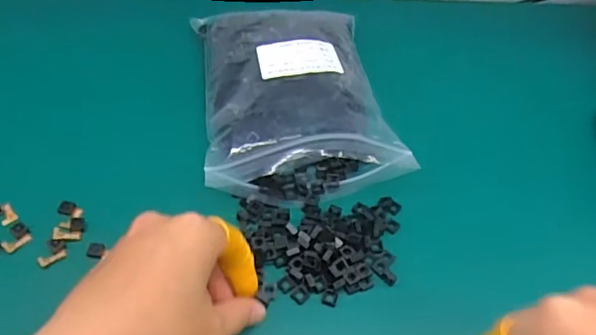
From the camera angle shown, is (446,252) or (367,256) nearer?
(367,256)

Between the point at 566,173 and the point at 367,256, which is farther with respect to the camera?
the point at 566,173

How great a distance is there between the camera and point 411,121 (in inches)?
19.27

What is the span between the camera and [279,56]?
39.6cm

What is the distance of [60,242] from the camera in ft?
1.10

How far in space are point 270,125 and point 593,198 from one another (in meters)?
0.24

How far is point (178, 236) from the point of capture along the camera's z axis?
0.825 ft

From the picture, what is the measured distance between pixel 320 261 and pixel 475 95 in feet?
0.84

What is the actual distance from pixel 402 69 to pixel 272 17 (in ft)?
0.48

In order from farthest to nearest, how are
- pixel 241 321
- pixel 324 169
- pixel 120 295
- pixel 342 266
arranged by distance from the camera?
pixel 324 169, pixel 342 266, pixel 241 321, pixel 120 295

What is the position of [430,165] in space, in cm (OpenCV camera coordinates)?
(11.1, -0.1, 45.6)

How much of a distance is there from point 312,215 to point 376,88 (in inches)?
7.63

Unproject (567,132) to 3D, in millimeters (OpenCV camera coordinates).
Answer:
(221, -28, 446)

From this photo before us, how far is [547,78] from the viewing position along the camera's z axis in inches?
19.55

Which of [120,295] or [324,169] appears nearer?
[120,295]

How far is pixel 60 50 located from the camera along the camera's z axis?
0.56 metres

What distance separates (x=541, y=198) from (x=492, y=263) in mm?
67

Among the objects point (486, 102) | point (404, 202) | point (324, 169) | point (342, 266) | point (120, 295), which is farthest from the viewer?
point (486, 102)

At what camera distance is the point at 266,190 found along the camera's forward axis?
0.37 meters

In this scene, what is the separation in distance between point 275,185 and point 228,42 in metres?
0.13

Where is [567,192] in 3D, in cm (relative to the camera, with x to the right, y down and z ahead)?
(20.3, 1.9, 41.1)

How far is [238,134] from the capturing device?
38.9 cm

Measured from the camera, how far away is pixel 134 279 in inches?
9.24
